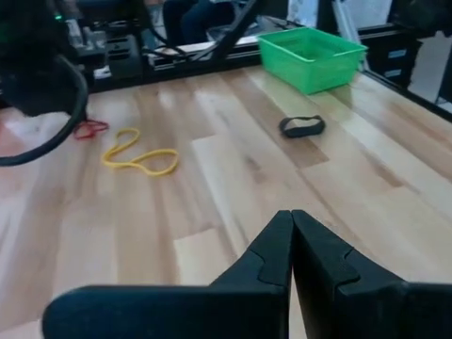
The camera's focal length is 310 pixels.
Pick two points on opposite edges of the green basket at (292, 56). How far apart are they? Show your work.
Actual size ~ 16.1 cm
Edges: (259, 44), (353, 75)
Size in the image = sqrt((353 - 259)**2 + (75 - 44)**2) = 99 px
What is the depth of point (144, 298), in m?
0.04
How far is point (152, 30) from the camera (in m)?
0.47
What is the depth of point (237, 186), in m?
0.30
